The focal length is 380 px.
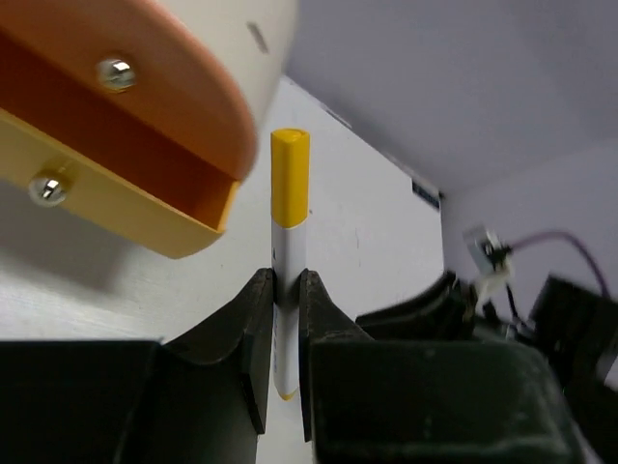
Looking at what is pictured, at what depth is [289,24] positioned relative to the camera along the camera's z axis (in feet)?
1.061

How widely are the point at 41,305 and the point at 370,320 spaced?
322mm

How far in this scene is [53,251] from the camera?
0.356 meters

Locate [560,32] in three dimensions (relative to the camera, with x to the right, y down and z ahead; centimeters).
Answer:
(38.0, -29.8, 55.0)

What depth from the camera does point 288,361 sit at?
0.164m

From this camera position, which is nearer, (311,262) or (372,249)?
(311,262)

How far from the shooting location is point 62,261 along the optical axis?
35.9cm

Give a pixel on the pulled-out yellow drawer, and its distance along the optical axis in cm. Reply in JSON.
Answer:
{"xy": [125, 208], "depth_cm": 26.7}

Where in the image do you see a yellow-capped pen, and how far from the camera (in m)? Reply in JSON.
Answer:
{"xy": [290, 185], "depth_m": 0.120}

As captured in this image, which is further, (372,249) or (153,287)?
(372,249)

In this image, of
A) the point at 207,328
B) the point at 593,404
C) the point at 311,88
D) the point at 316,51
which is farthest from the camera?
the point at 311,88

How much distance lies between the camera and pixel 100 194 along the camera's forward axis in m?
0.257

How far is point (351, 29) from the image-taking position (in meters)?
0.590

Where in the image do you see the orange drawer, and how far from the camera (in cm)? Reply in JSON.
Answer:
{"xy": [146, 97], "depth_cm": 24.2}

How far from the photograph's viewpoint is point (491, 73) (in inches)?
24.54

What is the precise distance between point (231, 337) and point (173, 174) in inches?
11.78

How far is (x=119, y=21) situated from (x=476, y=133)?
708 mm

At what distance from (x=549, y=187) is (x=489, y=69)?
1.011 ft

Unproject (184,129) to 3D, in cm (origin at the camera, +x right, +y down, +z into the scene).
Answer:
(-8.1, -7.4, 26.2)

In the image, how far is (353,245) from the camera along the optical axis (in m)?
0.660
